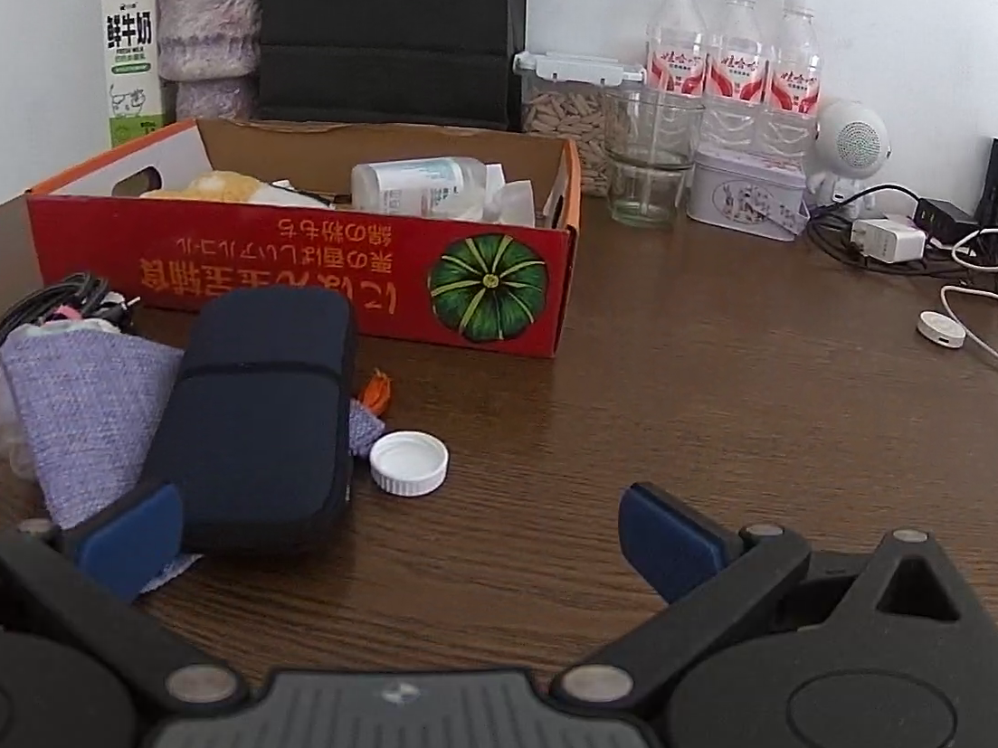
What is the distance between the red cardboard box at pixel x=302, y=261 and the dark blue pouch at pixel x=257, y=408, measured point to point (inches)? 5.1 in
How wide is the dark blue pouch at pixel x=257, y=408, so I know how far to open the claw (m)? 0.066 m
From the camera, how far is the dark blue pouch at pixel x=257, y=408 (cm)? 23.0 cm
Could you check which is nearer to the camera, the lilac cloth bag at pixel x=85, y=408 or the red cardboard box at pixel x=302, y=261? the lilac cloth bag
